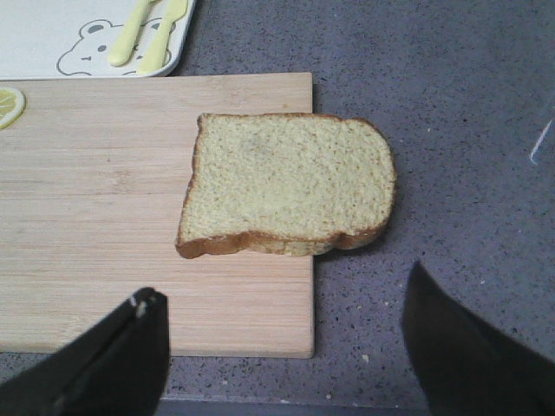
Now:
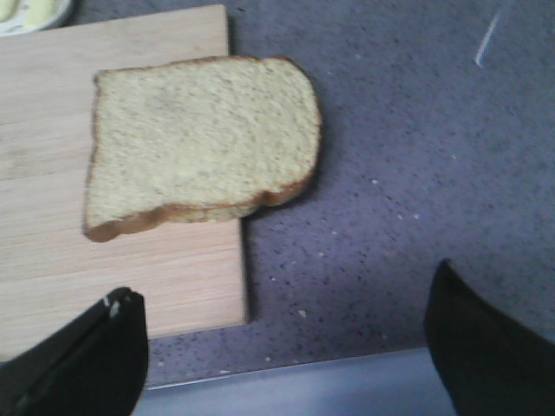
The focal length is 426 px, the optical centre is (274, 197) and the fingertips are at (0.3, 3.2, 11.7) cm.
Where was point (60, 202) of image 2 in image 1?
[155, 219]
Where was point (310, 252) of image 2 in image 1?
[375, 300]
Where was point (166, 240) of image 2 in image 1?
[245, 265]
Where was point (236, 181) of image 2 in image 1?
[315, 220]
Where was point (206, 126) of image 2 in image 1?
[292, 169]
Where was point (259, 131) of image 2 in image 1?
[339, 179]
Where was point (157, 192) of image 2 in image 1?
[244, 220]
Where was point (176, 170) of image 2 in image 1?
[262, 203]
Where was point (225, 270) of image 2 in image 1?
[296, 301]
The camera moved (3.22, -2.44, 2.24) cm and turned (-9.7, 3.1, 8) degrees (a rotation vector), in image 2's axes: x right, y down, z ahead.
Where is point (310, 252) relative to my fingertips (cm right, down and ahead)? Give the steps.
Same point in image 1: (375, 300)
Lens distortion: small
Without the rotation = (375, 300) rotated by (9.7, -3.1, -8) degrees = (357, 213)
Disparity in x = 357 − 310 = 47 px
Pixels from centre = 357 − 274 = 83 px
Depth = (focal length × move right − pixels from centre × move ahead) ÷ disparity = (426 × 3.22 − 83 × 2.24) ÷ 47 = (1371.72 − 185.92) ÷ 47 = 1185.8 ÷ 47 = 25.2 cm
Right of the camera = (x − centre x) × depth ÷ focal length = (310 − 274) × 25.2 ÷ 426 = 2.1 cm
Down from the camera = (y − centre y) × depth ÷ focal length = (252 − 197) × 25.2 ÷ 426 = 3.3 cm
From the fingertips = (right, down, depth) − fingertips = (2.1, 3.3, 25.2) − (0.3, 3.2, 11.7) = (1.8, 0.1, 13.5) cm
Would the fingertips close on that exact spot? no
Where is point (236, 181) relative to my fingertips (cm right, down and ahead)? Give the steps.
Same point in image 1: (315, 220)
Lens distortion: small
Without the rotation = (315, 220) rotated by (9.7, -3.1, -8) degrees = (290, 144)
Disparity in x = 290 − 236 = 54 px
Pixels from centre = 290 − 274 = 16 px
Depth = (focal length × move right − pixels from centre × move ahead) ÷ disparity = (426 × 3.22 − 16 × 2.24) ÷ 54 = (1371.72 − 35.84) ÷ 54 = 1335.88 ÷ 54 = 24.7 cm
Right of the camera = (x − centre x) × depth ÷ focal length = (236 − 274) × 24.7 ÷ 426 = -2.2 cm
Down from the camera = (y − centre y) × depth ÷ focal length = (181 − 197) × 24.7 ÷ 426 = -0.9 cm
From the fingertips = (right, down, depth) − fingertips = (-2.2, -0.9, 24.7) − (0.3, 3.2, 11.7) = (-2.5, -4.1, 13.0) cm
Would the fingertips close on that exact spot? no
